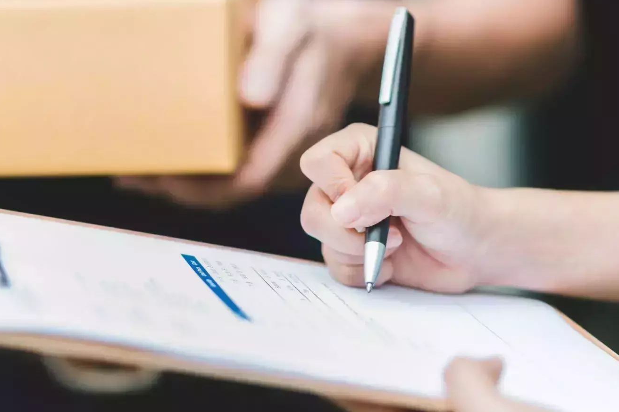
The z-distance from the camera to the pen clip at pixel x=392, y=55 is 46.8 centimeters.
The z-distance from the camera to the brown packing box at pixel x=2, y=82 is 53.7 centimeters.
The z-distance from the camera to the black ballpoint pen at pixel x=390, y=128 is 44.6 centimeters.
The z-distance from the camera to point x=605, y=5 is 72.9 centimeters.
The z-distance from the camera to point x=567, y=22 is 71.3 centimeters.
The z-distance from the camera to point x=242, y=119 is 54.0 centimeters.
